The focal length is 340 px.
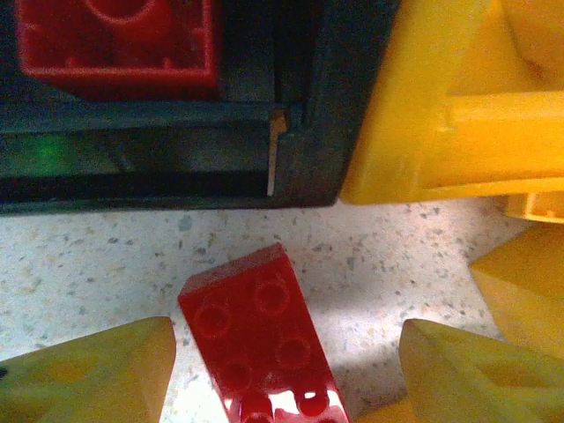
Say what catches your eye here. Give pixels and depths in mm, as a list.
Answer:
- yellow-orange bin [458,115]: 62 mm
- red lego [260,338]: 88 mm
- black bin [159,166]: 68 mm

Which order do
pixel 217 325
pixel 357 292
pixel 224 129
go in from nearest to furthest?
pixel 224 129, pixel 217 325, pixel 357 292

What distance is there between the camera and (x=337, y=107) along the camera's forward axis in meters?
0.056

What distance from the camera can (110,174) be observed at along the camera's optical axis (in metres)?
0.068

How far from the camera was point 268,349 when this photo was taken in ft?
0.290

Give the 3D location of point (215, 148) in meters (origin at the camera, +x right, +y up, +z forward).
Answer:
(-0.013, 0.012, 0.065)

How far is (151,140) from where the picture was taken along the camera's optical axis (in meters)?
0.063

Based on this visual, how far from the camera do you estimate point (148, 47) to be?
0.069 m

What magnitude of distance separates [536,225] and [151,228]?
128 mm

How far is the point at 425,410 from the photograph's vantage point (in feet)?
0.255

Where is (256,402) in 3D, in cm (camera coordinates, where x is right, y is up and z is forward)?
(-0.7, -5.0, 8.9)

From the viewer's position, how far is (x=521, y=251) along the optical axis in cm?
10.8

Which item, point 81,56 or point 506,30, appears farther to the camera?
point 506,30

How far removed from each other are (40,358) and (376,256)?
9.3 centimetres

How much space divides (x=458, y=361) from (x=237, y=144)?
0.196 ft

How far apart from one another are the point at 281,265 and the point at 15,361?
58mm

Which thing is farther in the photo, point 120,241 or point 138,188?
point 120,241

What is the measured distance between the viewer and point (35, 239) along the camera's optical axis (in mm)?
102
